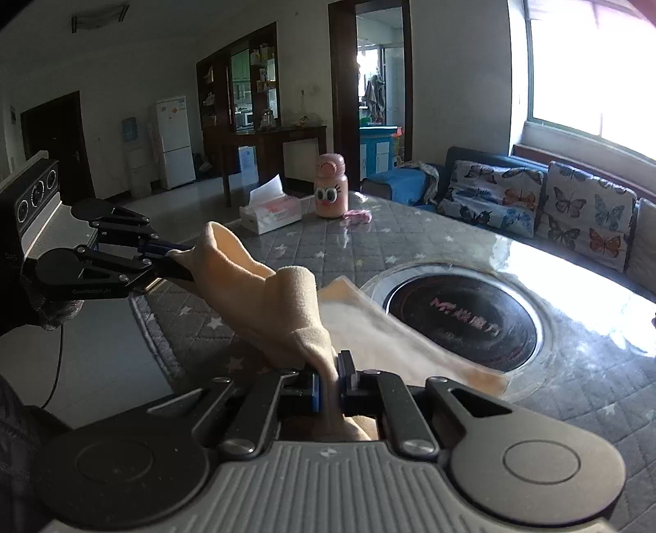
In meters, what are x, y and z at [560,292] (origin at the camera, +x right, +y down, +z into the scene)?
(0.423, 0.015, 0.436)

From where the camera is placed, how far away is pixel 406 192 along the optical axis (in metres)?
1.663

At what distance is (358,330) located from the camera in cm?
38.0

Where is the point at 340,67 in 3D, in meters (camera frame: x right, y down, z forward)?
(0.118, -2.014, 2.307)

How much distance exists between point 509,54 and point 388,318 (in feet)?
6.966

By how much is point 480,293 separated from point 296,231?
40.7 cm

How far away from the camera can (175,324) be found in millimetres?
411

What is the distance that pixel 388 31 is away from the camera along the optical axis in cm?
319.6

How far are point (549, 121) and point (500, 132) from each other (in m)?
0.797

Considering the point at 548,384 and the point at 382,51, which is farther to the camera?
the point at 382,51

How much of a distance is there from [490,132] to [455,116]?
283mm

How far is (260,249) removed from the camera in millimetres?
605

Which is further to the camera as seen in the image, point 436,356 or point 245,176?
point 245,176

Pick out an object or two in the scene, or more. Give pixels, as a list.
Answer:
- cream garment (287,304)

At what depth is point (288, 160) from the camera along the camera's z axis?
325.7 centimetres

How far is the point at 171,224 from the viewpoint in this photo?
9.484 ft

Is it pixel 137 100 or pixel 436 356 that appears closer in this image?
pixel 436 356

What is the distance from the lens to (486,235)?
64.0 centimetres
